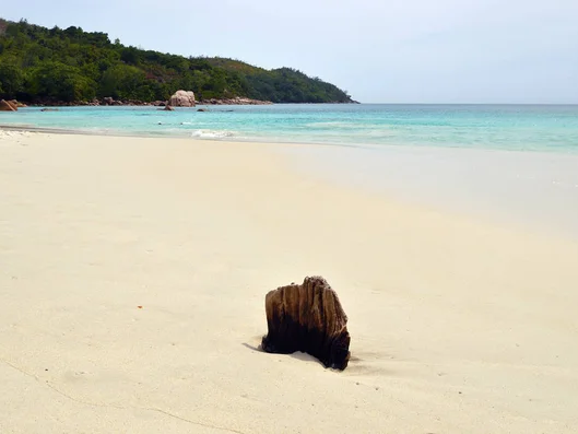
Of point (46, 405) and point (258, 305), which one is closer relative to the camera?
point (46, 405)

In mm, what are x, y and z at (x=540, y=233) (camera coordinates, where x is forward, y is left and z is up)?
(6143, -2870, -187)

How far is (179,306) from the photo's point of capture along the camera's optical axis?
11.5ft

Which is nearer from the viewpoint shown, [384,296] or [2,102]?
[384,296]

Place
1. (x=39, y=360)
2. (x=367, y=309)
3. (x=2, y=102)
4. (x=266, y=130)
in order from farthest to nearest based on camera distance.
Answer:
(x=2, y=102) > (x=266, y=130) > (x=367, y=309) > (x=39, y=360)

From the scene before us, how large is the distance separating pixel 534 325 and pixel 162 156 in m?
11.1

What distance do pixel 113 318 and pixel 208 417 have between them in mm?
1284

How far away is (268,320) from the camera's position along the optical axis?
3096 millimetres

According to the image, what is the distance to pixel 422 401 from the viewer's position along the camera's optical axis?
2474 mm

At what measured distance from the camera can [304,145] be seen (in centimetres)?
1854

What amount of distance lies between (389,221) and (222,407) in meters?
4.65

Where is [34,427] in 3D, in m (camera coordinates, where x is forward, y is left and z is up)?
(1.97, 0.96, -0.79)

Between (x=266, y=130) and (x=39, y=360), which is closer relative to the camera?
(x=39, y=360)

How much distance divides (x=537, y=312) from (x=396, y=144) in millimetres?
16516

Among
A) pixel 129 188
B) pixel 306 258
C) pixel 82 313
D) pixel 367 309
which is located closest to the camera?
pixel 82 313

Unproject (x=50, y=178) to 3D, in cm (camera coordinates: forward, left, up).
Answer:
(857, 389, 62)

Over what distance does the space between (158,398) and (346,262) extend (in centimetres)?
284

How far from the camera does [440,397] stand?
2539 mm

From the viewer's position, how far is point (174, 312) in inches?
134

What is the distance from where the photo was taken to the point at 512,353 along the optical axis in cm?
317

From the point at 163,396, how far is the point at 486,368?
175 cm

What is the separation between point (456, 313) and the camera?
3.79m

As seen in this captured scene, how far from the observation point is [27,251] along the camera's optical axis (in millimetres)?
4406
